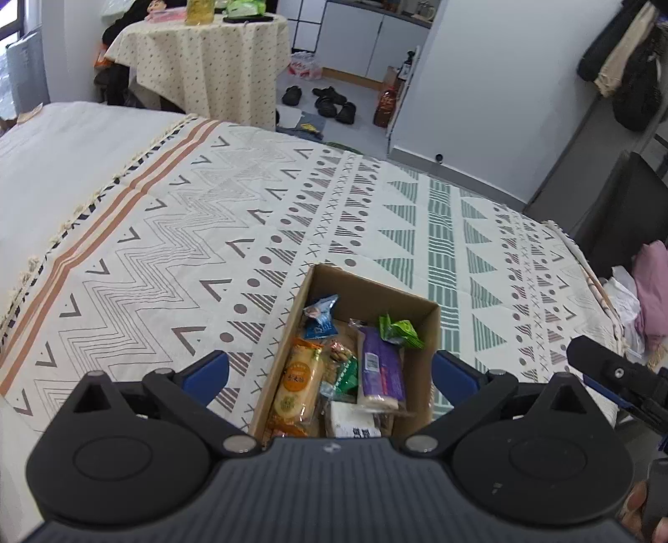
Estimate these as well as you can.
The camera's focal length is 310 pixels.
- Find the distance between the spot at pixel (492, 276) and the camera. No need to be exact.
- 541 mm.
- For this image, is the spot at pixel (325, 181) less than 300 mm away from the camera?
- No.
- how far away is the spot at pixel (373, 110) from the camera in this shot
No need to be exact.
- 2020 mm.
- With the spot at pixel (450, 437) as zero, what's the depth of the spot at pixel (202, 26)? No need to be exact.
- 505 mm.
